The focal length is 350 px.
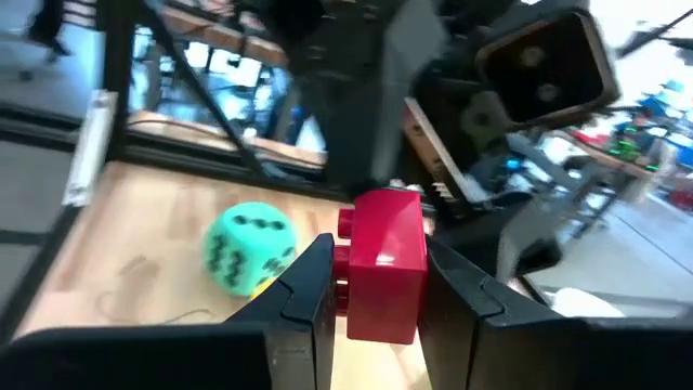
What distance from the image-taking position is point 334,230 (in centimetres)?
59.1

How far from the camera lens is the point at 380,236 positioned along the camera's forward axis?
0.301ft

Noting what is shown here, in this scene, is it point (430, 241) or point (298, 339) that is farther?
point (430, 241)

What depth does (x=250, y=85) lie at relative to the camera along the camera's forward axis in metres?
2.53

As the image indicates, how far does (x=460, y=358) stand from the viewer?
0.222 feet

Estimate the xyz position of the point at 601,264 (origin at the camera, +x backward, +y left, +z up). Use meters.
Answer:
(-3.077, -2.260, -0.632)

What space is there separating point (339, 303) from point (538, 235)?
0.11 meters

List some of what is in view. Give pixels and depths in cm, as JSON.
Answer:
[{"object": "teal die", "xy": [249, 248], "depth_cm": 38.0}, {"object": "red block", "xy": [386, 265], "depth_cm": 8.5}]

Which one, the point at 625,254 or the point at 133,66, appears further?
the point at 625,254

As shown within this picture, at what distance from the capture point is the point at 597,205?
3318 millimetres

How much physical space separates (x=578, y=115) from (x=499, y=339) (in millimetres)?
140

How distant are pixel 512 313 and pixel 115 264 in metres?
0.43

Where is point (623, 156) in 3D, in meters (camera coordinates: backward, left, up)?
(-2.916, -2.325, 0.306)

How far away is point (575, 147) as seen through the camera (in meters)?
3.18

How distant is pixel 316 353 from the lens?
6.6 centimetres

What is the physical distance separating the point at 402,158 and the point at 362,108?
0.246 ft

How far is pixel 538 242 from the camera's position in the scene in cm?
16.3

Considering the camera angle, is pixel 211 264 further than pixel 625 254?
No
